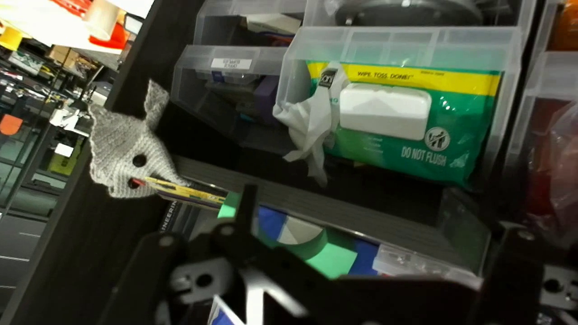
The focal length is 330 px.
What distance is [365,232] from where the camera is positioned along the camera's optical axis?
30.2cm

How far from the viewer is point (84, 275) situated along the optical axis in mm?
570

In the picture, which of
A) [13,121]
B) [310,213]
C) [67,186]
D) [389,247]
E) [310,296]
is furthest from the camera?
[13,121]

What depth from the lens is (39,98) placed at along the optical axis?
4.195m

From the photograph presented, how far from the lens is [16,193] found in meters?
4.211

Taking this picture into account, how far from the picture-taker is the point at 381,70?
0.416 m

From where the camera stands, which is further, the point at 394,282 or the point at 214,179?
the point at 214,179

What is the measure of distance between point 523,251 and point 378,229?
196 mm

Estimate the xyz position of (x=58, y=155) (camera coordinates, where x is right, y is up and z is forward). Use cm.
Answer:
(-314.7, 8.9, 452.7)

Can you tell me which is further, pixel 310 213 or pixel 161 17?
pixel 161 17

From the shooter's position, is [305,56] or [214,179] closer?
[214,179]

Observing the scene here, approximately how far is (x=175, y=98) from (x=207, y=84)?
7.4 cm

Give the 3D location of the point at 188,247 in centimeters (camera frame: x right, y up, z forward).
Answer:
(-3.4, -2.8, 11.0)

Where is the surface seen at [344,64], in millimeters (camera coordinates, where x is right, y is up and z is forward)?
(72, 129, 435)

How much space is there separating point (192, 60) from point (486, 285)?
63.4cm

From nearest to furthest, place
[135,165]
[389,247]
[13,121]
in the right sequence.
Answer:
[389,247] → [135,165] → [13,121]

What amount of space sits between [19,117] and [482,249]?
5.278 m

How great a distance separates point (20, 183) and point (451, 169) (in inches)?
207.74

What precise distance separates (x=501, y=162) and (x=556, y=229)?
8.9 centimetres

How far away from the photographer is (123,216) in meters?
0.612

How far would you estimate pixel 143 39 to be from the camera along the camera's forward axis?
592mm

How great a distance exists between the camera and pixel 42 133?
4318 mm

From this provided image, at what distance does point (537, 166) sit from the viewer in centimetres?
36.8
